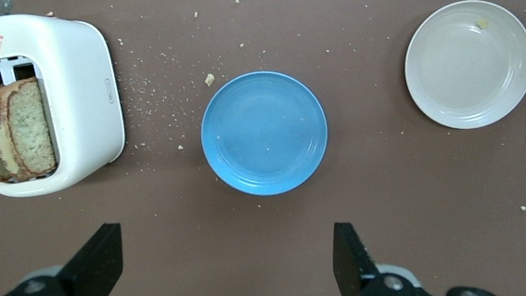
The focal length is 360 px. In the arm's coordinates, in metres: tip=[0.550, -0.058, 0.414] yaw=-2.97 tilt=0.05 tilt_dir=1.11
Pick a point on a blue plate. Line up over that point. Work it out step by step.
Blue plate: at (263, 127)
Spot straight below the gripper: (253, 100)
Offset right in the picture: about 0.017 m
Offset up in the picture: about -0.044 m
Picture right, in the arm's axes = (cos(yaw), sin(yaw)) = (cos(-2.97), sin(-2.97)) = (-0.985, -0.171)
Picture up, in the arm's axes = (-sin(yaw), cos(yaw)) = (0.171, -0.985)
Move = offset right * picture right + offset up * picture up = 0.017 * (-0.985, -0.171) + (-0.044) * (0.171, -0.985) = (-0.024, 0.040) m
New position = tip + move = (0.550, -0.058) + (-0.024, 0.040) = (0.526, -0.018) m
Distance to move = sqrt((-0.024)^2 + 0.040^2) = 0.047 m
Lined up before the move (within 0.02 m)? 0.047 >= 0.02, so no
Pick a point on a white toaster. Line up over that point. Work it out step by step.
White toaster: at (4, 49)
Spot straight below the gripper: (253, 100)
Offset right in the picture: about -0.287 m
Offset up in the picture: about 0.086 m
Picture right, in the arm's axes = (cos(yaw), sin(yaw)) = (cos(-2.97), sin(-2.97)) = (-0.985, -0.171)
Picture up, in the arm's axes = (-sin(yaw), cos(yaw)) = (0.171, -0.985)
Move = offset right * picture right + offset up * picture up = -0.287 * (-0.985, -0.171) + 0.086 * (0.171, -0.985) = (0.297, -0.036) m
New position = tip + move = (0.550, -0.058) + (0.297, -0.036) = (0.847, -0.094) m
Distance to move = sqrt(0.297^2 + (-0.036)^2) = 0.299 m
Lined up before the move (within 0.02 m)? 0.299 >= 0.02, so no
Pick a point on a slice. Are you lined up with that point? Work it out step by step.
Slice: at (17, 113)
Spot straight below the gripper: (253, 100)
Offset right in the picture: about -0.254 m
Offset up in the picture: about 0.017 m (measured parallel to the ground, though from here the point appears below the landing spot)
Picture right, in the arm's axes = (cos(yaw), sin(yaw)) = (cos(-2.97), sin(-2.97)) = (-0.985, -0.171)
Picture up, in the arm's axes = (-sin(yaw), cos(yaw)) = (0.171, -0.985)
Move = offset right * picture right + offset up * picture up = -0.254 * (-0.985, -0.171) + 0.017 * (0.171, -0.985) = (0.253, 0.027) m
New position = tip + move = (0.550, -0.058) + (0.253, 0.027) = (0.803, -0.031) m
Distance to move = sqrt(0.253^2 + 0.027^2) = 0.254 m
Lined up (within 0.02 m)? 0.254 >= 0.02, so no
